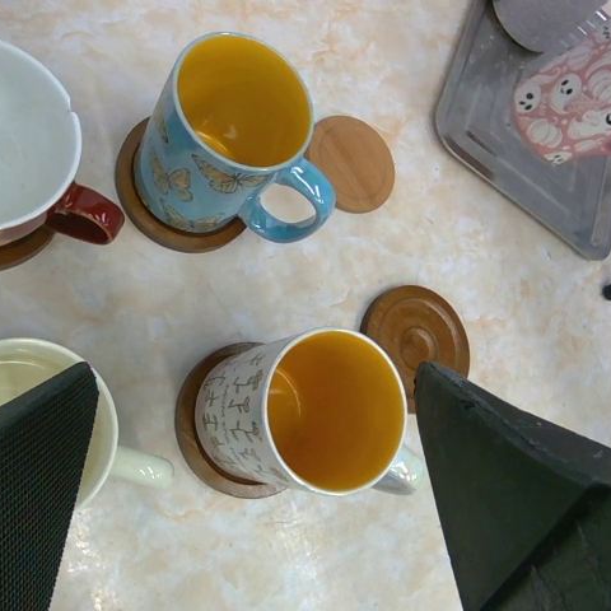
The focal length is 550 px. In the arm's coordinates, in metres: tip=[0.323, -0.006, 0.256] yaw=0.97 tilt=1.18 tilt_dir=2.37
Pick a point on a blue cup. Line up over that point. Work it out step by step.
Blue cup: pixel (228, 133)
Where the gripper would land: (120, 427)
Offset right in the image ≈ 0.049 m
Offset up in the image ≈ 0.191 m
Image right, in the arm's axes = (cos(yaw), sin(yaw)) = (cos(0.97), sin(0.97)) = (0.565, 0.825)
Image up, in the arm's axes = (-sin(yaw), cos(yaw)) = (-0.825, 0.565)
Move = offset right · image right + offset up · image up = 0.049 · (0.565, 0.825) + 0.191 · (-0.825, 0.565) = (-0.130, 0.148) m
Goal = tip + move = (0.323, -0.006) + (-0.130, 0.148) = (0.193, 0.142) m
Distance to move = √((-0.130)² + 0.148²) = 0.197 m
Lined up already (within 0.02 m)? 0.197 ≥ 0.02, so no
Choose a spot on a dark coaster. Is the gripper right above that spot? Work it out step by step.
Dark coaster: pixel (224, 483)
Where the gripper would land: (120, 427)
Offset right in the image ≈ 0.071 m
Offset up in the image ≈ -0.036 m
Image right, in the arm's axes = (cos(yaw), sin(yaw)) = (cos(0.97), sin(0.97)) = (0.565, 0.825)
Image up, in the arm's axes = (-sin(yaw), cos(yaw)) = (-0.825, 0.565)
Move = offset right · image right + offset up · image up = 0.071 · (0.565, 0.825) + (-0.036) · (-0.825, 0.565) = (0.070, 0.038) m
Goal = tip + move = (0.323, -0.006) + (0.070, 0.038) = (0.393, 0.032) m
Distance to move = √(0.070² + 0.038²) = 0.080 m
Lined up (within 0.02 m)? 0.080 ≥ 0.02, so no
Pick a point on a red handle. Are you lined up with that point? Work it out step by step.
Red handle: pixel (85, 217)
Where the gripper would land: (120, 427)
Offset right in the image ≈ -0.039 m
Offset up in the image ≈ 0.108 m
Image right, in the arm's axes = (cos(yaw), sin(yaw)) = (cos(0.97), sin(0.97)) = (0.565, 0.825)
Image up, in the arm's axes = (-sin(yaw), cos(yaw)) = (-0.825, 0.565)
Move = offset right · image right + offset up · image up = -0.039 · (0.565, 0.825) + 0.108 · (-0.825, 0.565) = (-0.111, 0.029) m
Goal = tip + move = (0.323, -0.006) + (-0.111, 0.029) = (0.212, 0.023) m
Distance to move = √((-0.111)² + 0.029²) = 0.115 m
Lined up (within 0.02 m)? 0.115 ≥ 0.02, so no
